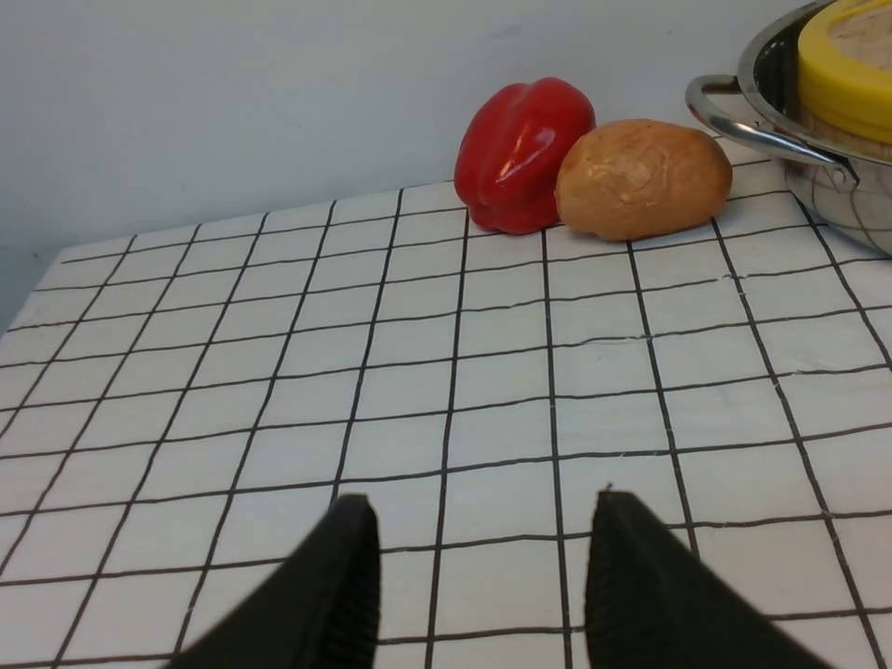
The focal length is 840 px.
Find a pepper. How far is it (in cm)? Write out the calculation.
Pixel: (530, 124)
Opposite edges: (491, 229), (549, 77)
Size in pixels = sqrt((549 - 491)^2 + (229 - 77)^2) = 163 px
Real size ≈ 8.9 cm
Depth = focal length * real size / size in pixels = 840 * 8.9 / 163 = 45.9 cm
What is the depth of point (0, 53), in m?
0.50
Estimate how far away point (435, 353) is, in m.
0.41
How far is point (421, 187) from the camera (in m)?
0.57
